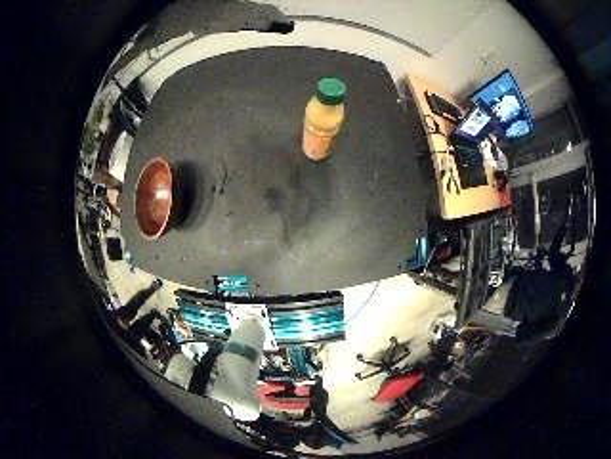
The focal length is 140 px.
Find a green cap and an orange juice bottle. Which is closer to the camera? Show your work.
Green cap: at (331, 88), depth ~ 17.3 cm
Orange juice bottle: at (323, 119), depth ~ 21.3 cm
Compare the depths: 17.3 < 21.3
Answer: green cap
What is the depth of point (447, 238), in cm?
109.2
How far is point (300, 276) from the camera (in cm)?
30.3
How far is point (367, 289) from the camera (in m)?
1.09
